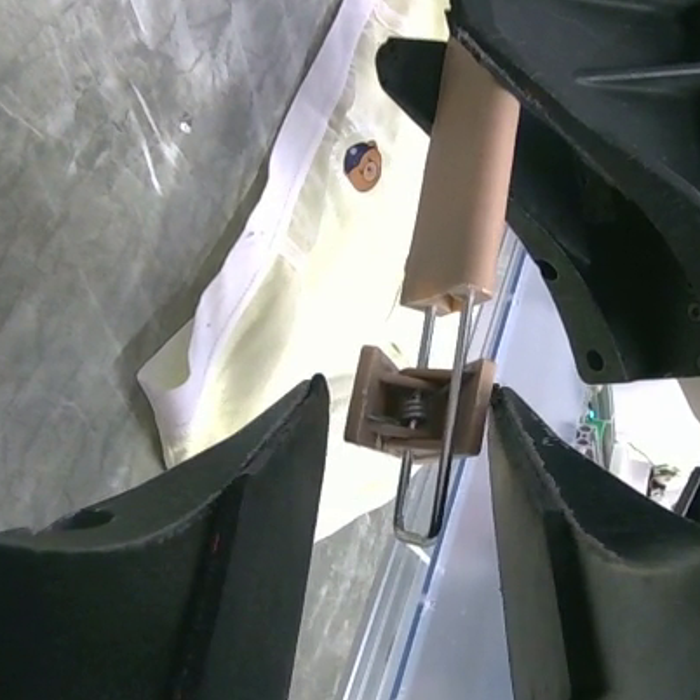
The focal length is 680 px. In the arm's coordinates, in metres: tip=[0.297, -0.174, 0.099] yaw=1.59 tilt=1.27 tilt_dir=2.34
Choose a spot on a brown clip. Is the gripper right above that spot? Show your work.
Brown clip: at (396, 410)
Going straight down, the gripper lands at: (407, 398)
Gap right in the picture ≈ -0.004 m
Gap up in the picture ≈ -0.002 m
Picture right, in the arm's axes = (cos(yaw), sin(yaw)) = (cos(1.59), sin(1.59)) = (-0.019, 1.000)
Picture up, in the arm's axes = (-sin(yaw), cos(yaw)) = (-1.000, -0.019)
Move = gap right × picture right + gap up × picture up = -0.004 × (-0.019, 1.000) + (-0.002) × (-1.000, -0.019) = (0.002, -0.004) m
Goal = tip + move = (0.297, -0.174) + (0.002, -0.004) = (0.299, -0.178) m
Distance to move = √(0.002² + (-0.004)²) = 0.004 m
Lined up (within 0.02 m)? 0.004 < 0.02, so yes
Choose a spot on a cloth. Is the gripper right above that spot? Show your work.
Cloth: at (303, 295)
Going straight down, the gripper lands at: (407, 398)
Gap right in the picture ≈ 0.083 m, after correcting for the viewing angle (in raw pixels, the point is left of the landing spot)
Gap up in the picture ≈ 0.006 m
Picture right, in the arm's axes = (cos(yaw), sin(yaw)) = (cos(1.59), sin(1.59)) = (-0.019, 1.000)
Picture up, in the arm's axes = (-sin(yaw), cos(yaw)) = (-1.000, -0.019)
Move = gap right × picture right + gap up × picture up = 0.083 × (-0.019, 1.000) + 0.006 × (-1.000, -0.019) = (-0.008, 0.083) m
Goal = tip + move = (0.297, -0.174) + (-0.008, 0.083) = (0.289, -0.091) m
Distance to move = √((-0.008)² + 0.083²) = 0.083 m
Lined up (within 0.02 m)? 0.083 ≥ 0.02, so no
